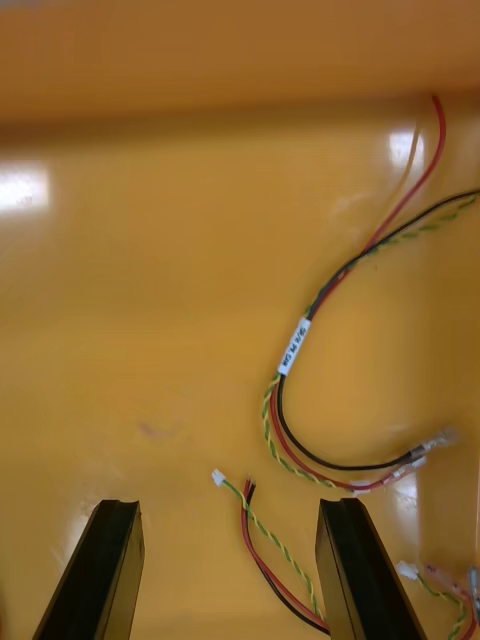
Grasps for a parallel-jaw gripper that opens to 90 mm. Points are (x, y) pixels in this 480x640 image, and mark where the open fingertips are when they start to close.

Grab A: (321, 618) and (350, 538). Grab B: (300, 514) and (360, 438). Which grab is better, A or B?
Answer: B

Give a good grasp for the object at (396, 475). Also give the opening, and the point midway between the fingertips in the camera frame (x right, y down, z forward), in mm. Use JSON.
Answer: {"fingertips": [[303, 498], [331, 447]], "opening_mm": 27, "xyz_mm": [37, 67, 171]}

